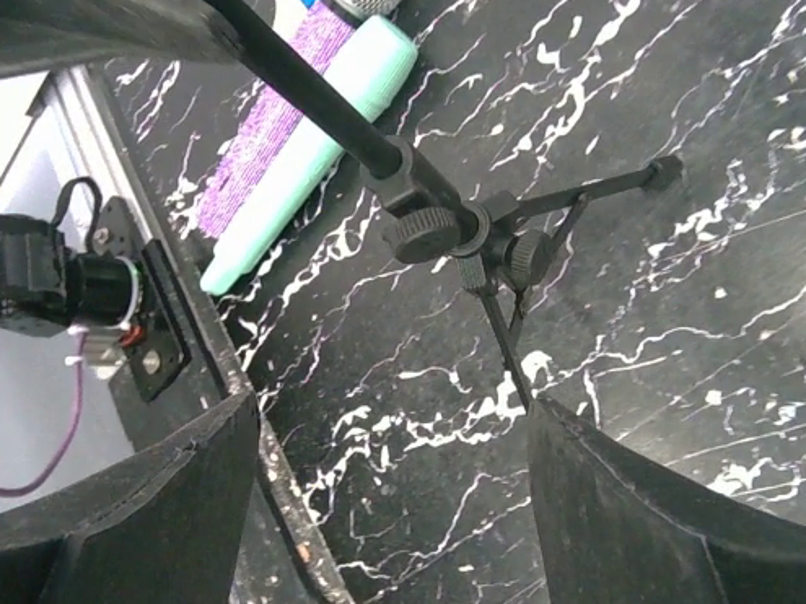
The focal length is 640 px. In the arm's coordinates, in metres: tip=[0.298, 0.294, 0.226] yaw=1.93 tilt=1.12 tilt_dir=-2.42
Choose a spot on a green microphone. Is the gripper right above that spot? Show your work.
Green microphone: at (368, 72)
Spot straight below the gripper: (636, 411)
Offset right in the image ≈ -0.137 m
Offset up in the image ≈ 0.204 m
Image right, in the arm's axes = (cos(yaw), sin(yaw)) = (cos(1.93), sin(1.93)) = (-0.352, 0.936)
Image up, in the arm's axes = (-sin(yaw), cos(yaw)) = (-0.936, -0.352)
Move = offset right × image right + offset up × image up = -0.137 × (-0.352, 0.936) + 0.204 × (-0.936, -0.352) = (-0.143, -0.200) m
Target = tip + move = (0.298, 0.294) + (-0.143, -0.200) = (0.155, 0.094) m
Length of the move = √((-0.143)² + (-0.200)²) = 0.246 m
Lined up (within 0.02 m)? 0.246 ≥ 0.02, so no
